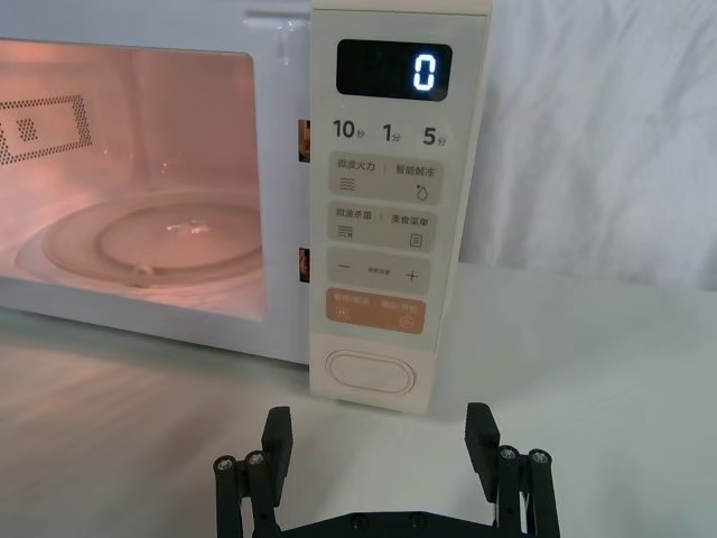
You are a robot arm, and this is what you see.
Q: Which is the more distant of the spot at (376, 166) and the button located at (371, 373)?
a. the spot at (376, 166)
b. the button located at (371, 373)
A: b
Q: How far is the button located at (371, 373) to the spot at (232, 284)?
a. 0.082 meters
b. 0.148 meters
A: b
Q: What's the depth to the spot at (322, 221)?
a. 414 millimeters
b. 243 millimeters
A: b
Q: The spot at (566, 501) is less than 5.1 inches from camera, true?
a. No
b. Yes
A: a
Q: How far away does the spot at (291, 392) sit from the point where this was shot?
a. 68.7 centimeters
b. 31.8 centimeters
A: b
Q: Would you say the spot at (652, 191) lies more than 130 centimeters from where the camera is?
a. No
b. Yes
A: a
